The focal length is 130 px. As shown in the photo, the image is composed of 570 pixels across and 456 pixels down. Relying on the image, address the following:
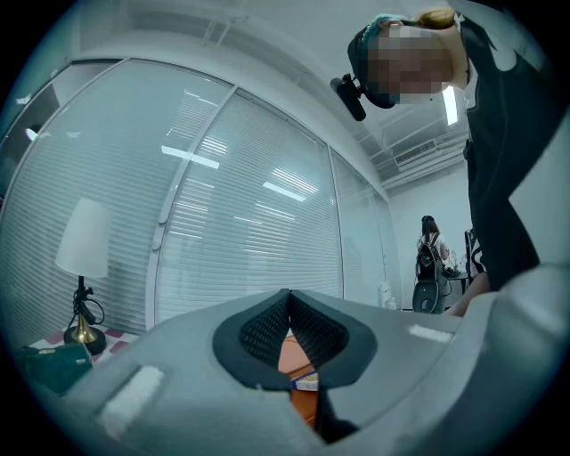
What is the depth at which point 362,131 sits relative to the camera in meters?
2.208

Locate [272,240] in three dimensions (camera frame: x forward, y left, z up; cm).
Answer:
(68.9, 6.7, -7.7)

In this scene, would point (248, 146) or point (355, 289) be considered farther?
point (355, 289)

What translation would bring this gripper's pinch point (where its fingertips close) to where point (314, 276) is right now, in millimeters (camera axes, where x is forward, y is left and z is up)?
(686, -172, -268)

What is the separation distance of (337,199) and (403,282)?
2.519 m

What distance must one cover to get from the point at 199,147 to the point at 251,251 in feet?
1.917

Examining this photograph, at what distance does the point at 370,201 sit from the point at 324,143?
1086mm

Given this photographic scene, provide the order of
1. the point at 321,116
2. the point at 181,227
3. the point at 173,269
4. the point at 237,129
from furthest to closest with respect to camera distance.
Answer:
the point at 321,116
the point at 237,129
the point at 181,227
the point at 173,269

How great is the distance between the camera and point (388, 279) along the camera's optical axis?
1.620 meters

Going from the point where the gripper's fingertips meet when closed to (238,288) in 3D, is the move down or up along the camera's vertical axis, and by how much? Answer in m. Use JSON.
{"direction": "down", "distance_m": 0.217}

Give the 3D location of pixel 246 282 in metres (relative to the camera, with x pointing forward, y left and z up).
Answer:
(0.553, 0.175, -0.255)

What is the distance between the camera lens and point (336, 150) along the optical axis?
1487 mm

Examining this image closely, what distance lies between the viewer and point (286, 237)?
0.742 metres

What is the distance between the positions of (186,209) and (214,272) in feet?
0.915

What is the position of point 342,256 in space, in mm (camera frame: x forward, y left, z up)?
(1006, -450, -253)

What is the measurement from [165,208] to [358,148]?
3046 millimetres

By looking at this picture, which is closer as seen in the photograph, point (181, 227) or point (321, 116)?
point (181, 227)

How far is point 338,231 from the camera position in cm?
106.5

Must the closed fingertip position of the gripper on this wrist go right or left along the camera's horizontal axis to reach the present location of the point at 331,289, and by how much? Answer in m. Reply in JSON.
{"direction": "right", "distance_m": 0.311}

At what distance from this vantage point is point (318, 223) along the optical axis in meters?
0.934

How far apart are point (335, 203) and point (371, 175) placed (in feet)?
6.134

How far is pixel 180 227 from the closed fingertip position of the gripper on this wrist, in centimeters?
54.1

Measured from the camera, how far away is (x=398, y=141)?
2153 millimetres

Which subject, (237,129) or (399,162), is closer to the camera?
(237,129)

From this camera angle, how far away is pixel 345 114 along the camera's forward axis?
6.400ft

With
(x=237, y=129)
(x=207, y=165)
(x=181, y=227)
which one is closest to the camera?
(x=181, y=227)

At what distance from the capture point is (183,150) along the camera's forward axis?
0.484 m
